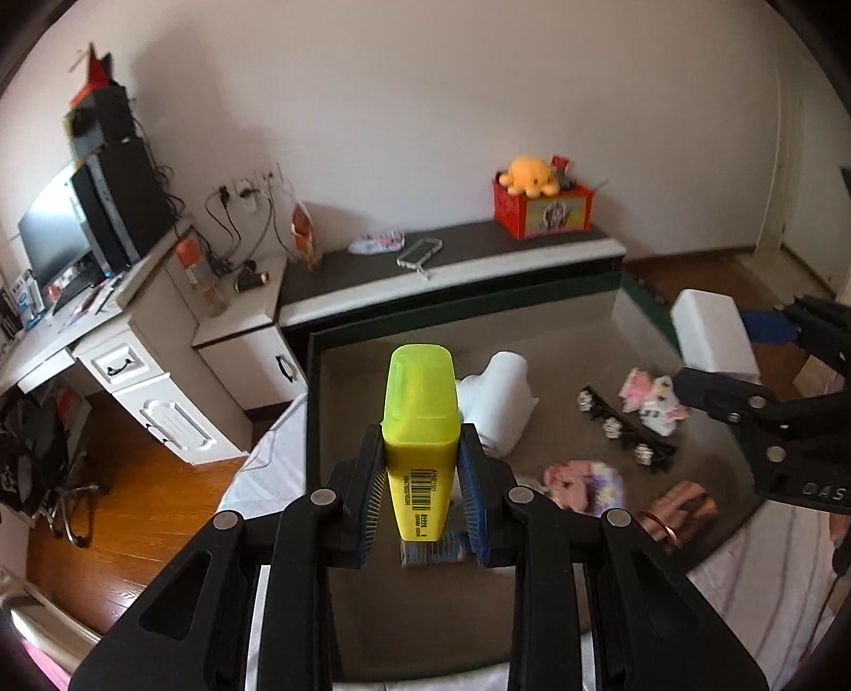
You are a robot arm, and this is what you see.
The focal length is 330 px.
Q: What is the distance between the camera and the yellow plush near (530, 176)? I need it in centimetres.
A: 88.6 cm
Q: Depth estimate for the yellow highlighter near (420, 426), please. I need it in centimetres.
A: 10.6 cm
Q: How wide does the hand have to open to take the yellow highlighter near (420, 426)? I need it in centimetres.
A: 2.4 cm
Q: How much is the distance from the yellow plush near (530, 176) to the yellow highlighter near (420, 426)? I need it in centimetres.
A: 102.9 cm
